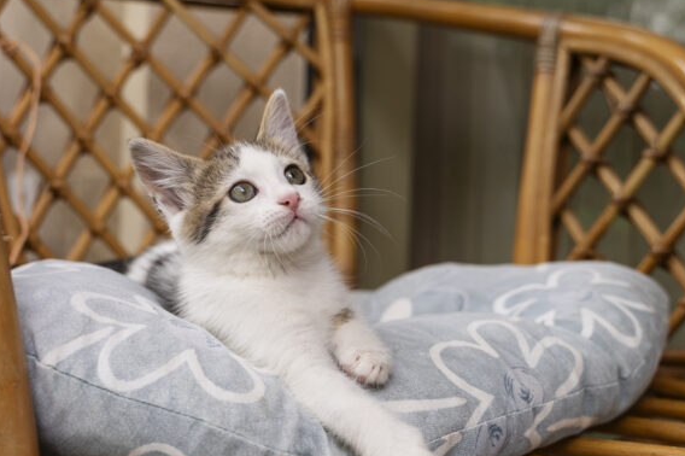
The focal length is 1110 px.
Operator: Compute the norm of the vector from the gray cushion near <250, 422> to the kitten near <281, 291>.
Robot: roughly 15.7 centimeters
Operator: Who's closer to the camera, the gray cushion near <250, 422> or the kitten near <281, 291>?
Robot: The gray cushion, by the look of it.
